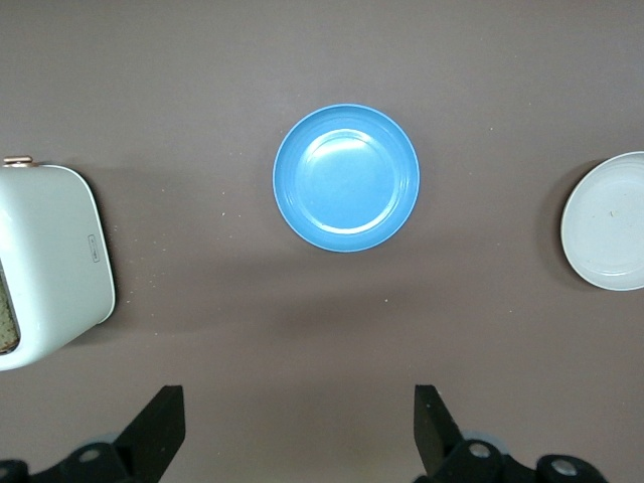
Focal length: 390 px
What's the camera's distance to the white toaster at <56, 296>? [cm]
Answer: 44.1 cm.
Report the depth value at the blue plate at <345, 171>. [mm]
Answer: Its depth is about 538 mm.
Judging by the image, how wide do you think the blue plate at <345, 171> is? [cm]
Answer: 19.5 cm, roughly.
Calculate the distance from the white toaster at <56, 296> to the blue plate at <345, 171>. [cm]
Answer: About 38.3 cm.
